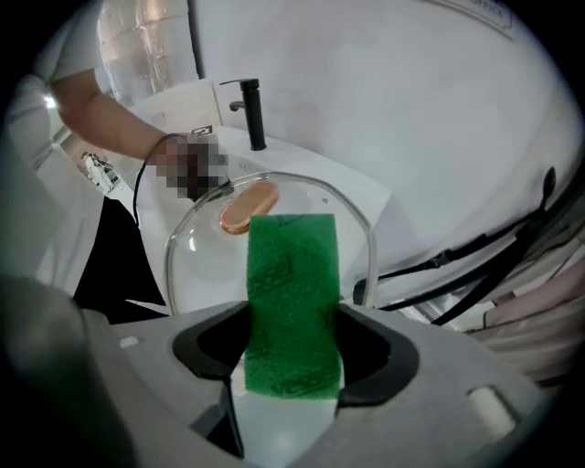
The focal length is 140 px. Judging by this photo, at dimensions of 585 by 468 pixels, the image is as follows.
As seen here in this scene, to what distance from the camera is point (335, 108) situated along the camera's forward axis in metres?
0.212

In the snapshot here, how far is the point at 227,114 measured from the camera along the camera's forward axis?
0.435 meters

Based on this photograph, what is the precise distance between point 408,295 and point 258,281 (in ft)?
1.431

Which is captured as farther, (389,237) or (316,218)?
(389,237)

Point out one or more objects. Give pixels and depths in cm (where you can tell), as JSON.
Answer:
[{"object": "knob", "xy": [248, 207]}, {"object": "sponge", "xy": [292, 284], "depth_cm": 9.7}, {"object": "glass", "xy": [206, 251]}]

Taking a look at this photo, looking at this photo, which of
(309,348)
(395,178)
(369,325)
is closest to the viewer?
(369,325)

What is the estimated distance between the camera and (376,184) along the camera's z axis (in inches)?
9.56

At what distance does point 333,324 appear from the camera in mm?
89

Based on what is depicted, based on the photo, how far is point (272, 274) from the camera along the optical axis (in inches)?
3.88

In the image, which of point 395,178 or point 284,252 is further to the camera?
point 395,178

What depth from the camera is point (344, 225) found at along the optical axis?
202 millimetres

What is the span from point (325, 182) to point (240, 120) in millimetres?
434

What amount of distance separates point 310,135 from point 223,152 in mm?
250

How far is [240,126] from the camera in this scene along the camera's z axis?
424mm

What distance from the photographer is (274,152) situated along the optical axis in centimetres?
31.4

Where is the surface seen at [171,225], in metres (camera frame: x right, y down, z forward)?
(-0.232, -0.010, 0.211)

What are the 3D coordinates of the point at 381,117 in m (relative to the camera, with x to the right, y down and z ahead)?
(0.148, -0.191, 0.169)

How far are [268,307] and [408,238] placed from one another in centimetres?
31.9
